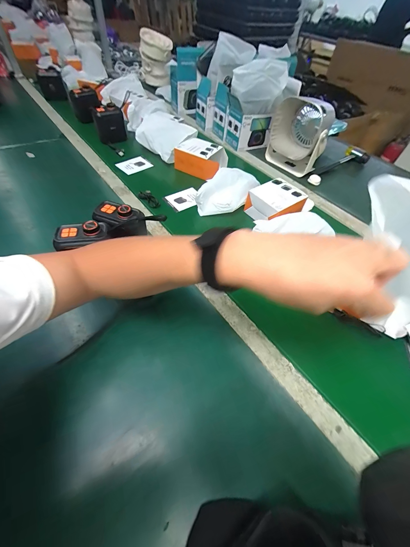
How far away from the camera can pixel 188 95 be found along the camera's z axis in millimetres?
943

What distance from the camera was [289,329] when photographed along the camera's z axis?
0.485 meters

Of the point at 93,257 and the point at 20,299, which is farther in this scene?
the point at 93,257

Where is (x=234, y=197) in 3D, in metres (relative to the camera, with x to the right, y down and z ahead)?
(0.075, -0.197, 0.606)

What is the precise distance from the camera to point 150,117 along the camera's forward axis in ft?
2.516

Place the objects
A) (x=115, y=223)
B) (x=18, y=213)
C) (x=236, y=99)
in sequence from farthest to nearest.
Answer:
1. (x=18, y=213)
2. (x=236, y=99)
3. (x=115, y=223)

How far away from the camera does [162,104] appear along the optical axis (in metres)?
0.885

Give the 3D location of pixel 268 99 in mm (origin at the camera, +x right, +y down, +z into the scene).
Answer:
(195, -534, 723)

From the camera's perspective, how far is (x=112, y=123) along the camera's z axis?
780 millimetres

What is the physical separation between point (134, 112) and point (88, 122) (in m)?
0.212

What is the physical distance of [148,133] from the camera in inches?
29.21

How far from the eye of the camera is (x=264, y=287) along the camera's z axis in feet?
0.631

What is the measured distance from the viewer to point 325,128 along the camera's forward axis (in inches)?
25.23

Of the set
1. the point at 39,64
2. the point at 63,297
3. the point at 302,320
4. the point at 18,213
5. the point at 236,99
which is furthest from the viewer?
the point at 39,64

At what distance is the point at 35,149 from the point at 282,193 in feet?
2.421

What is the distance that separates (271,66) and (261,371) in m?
0.822

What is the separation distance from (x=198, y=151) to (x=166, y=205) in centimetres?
20.3

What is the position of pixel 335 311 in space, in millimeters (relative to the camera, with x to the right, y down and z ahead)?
(245, 71, 443)

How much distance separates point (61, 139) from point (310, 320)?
943 mm

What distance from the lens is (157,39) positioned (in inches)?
40.68

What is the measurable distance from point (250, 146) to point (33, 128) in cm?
77.7

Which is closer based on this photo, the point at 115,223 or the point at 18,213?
the point at 115,223
